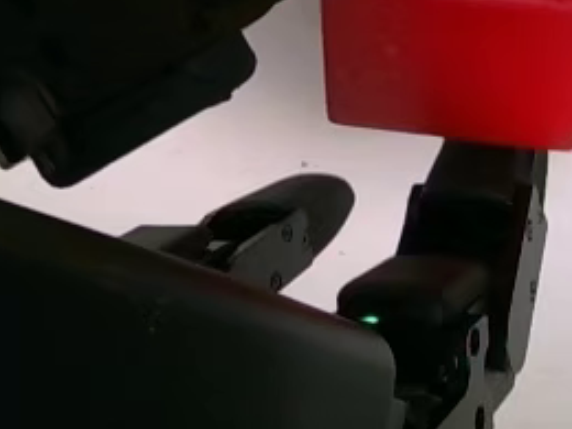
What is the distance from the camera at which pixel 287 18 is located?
8.64 inches

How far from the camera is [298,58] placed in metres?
0.236

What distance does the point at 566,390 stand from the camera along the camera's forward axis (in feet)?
1.653

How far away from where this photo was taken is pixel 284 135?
0.915ft

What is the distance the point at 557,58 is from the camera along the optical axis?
132 millimetres

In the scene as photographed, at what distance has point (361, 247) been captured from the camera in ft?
1.162

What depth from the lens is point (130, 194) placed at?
34.8 cm

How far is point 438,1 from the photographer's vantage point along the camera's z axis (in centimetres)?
12.5

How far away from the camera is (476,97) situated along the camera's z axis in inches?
5.64
